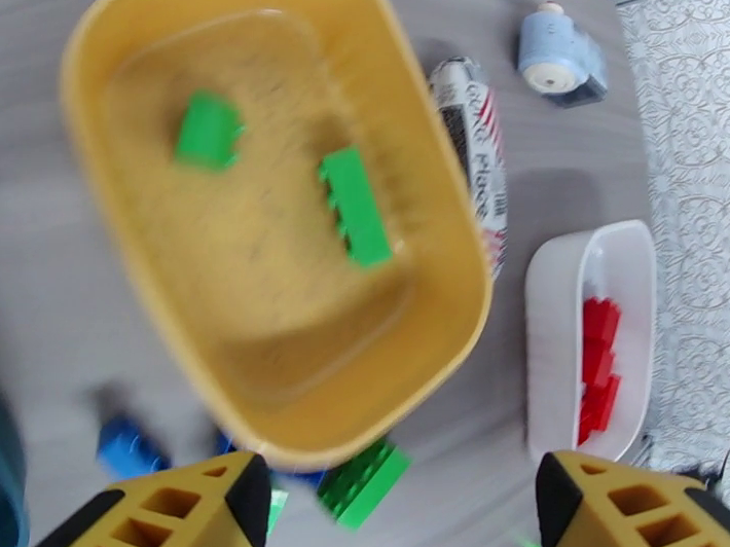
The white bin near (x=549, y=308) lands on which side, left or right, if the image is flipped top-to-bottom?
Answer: Right
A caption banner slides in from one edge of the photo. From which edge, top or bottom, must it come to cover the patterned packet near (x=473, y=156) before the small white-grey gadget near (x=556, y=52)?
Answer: Bottom
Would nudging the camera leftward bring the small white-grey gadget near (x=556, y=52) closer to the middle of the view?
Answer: No
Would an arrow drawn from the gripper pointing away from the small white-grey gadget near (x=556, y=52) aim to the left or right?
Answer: Left
